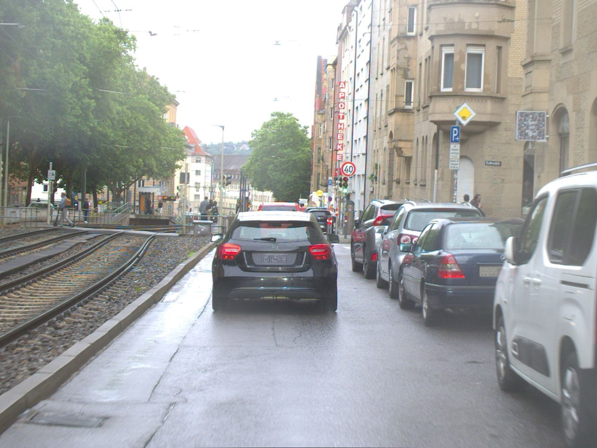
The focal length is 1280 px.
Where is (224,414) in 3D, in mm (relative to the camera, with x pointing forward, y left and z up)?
(9268, 535, -1367)

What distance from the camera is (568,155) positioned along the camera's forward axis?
30310mm

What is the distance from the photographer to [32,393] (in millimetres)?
9357

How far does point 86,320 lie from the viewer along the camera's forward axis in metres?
15.9

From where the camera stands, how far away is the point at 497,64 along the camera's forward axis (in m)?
46.9

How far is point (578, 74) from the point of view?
2870 cm

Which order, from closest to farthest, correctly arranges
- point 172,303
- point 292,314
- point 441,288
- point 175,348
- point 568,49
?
point 175,348 < point 441,288 < point 292,314 < point 172,303 < point 568,49

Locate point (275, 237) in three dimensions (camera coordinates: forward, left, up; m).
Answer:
(17.27, 0.31, -0.18)

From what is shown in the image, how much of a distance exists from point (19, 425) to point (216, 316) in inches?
348

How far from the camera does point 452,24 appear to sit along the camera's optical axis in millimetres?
47413

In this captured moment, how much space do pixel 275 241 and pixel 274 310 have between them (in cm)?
149

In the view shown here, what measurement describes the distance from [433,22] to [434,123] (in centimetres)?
509

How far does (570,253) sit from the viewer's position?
25.2 ft

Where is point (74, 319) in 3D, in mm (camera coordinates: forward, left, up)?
(15814, 2778, -1173)

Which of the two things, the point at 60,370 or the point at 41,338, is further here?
the point at 41,338

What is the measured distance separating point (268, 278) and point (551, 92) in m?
15.6

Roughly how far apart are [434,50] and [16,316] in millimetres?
41929

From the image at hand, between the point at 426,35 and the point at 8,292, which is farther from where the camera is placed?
the point at 426,35

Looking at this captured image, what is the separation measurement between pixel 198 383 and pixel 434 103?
46424 mm

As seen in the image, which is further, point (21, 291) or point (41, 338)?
point (21, 291)

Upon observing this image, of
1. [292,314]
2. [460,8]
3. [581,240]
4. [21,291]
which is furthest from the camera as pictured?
[460,8]

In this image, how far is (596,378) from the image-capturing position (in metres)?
7.17

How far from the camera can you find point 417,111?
5978 cm
